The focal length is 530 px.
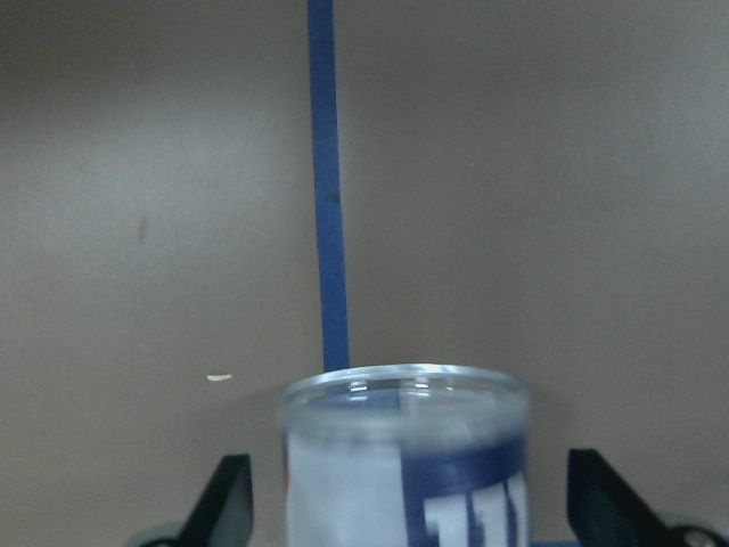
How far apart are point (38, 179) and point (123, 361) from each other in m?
0.08

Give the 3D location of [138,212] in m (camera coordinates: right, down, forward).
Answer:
(-0.090, -0.025, 0.210)

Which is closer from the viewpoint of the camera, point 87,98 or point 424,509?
point 424,509

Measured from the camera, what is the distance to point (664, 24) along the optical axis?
0.687ft

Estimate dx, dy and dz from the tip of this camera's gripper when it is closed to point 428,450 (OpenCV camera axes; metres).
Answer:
(0.009, 0.001, 0.016)

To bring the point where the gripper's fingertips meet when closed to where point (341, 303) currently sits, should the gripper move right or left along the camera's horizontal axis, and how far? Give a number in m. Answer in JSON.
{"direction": "left", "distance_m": 0.022}

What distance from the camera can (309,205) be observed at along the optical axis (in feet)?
0.69

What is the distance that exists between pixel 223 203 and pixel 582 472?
156 millimetres

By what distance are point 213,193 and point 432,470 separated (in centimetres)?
13.2

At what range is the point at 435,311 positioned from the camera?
0.685 feet

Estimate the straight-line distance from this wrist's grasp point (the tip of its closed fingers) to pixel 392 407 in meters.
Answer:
0.05

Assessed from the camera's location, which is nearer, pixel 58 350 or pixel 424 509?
pixel 424 509

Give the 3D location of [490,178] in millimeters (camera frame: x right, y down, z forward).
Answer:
(49, -38, 209)

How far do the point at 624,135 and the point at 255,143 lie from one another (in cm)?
14.6

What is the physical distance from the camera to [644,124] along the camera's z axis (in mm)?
209

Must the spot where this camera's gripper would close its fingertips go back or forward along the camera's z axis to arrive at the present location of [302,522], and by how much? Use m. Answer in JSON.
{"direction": "forward", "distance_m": 0.020}

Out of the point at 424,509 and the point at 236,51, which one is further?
the point at 236,51

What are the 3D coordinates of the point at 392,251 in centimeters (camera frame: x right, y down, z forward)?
(1.0, -1.0, 20.9)

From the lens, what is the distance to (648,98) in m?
0.21

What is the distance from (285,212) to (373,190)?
0.117 feet

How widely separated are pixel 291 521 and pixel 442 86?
0.573 ft

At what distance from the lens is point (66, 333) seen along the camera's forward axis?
0.21 m

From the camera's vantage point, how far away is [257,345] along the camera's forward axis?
0.687 ft

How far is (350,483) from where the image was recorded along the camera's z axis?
0.17 metres

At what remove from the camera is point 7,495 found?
21.0cm
